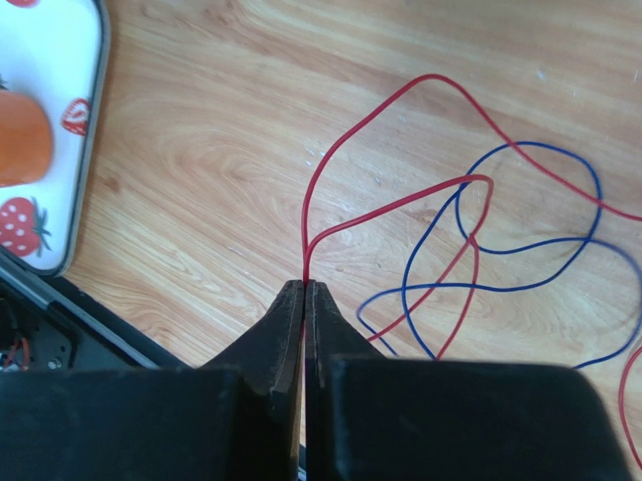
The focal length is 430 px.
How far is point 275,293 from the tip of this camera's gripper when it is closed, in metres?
0.173

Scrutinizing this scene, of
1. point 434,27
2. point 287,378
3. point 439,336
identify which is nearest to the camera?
point 287,378

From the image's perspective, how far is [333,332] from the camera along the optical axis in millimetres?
95

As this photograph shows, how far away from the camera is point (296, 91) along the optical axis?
0.283 metres

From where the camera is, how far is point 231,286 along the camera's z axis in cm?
33.2

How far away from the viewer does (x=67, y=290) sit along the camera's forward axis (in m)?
0.414

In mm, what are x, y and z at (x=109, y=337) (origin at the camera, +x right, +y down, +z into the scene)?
(-203, 93, 403)

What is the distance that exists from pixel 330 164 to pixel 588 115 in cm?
14.4

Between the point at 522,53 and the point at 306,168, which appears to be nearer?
the point at 522,53

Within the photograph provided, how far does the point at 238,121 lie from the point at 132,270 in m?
0.169

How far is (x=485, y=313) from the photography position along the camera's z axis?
0.861 feet

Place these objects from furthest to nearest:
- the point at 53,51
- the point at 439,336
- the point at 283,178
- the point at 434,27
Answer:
1. the point at 53,51
2. the point at 283,178
3. the point at 439,336
4. the point at 434,27

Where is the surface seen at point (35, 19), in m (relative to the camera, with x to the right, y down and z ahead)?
(-0.246, -0.191, 0.357)

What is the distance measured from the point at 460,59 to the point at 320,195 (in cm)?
11.6

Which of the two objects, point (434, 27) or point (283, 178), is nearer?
point (434, 27)

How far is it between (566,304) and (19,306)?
484 millimetres

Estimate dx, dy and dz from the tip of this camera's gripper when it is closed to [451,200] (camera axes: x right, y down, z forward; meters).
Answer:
(0.084, -0.040, 0.109)

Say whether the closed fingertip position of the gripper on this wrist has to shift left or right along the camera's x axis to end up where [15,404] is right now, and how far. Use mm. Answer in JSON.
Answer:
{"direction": "left", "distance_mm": 16}

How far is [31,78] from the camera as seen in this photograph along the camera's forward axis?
1.224ft

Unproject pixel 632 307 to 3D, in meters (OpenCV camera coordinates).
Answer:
(0.165, 0.036, 0.233)

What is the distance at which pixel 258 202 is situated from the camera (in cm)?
30.9

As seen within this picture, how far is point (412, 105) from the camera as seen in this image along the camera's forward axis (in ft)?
0.843

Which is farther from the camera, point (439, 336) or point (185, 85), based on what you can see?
point (185, 85)

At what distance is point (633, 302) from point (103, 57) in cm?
38.6

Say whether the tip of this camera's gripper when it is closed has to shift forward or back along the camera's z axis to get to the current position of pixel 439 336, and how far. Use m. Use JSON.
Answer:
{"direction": "forward", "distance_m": 0.127}

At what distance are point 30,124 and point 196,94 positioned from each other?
0.542 feet

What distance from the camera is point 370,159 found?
272 millimetres
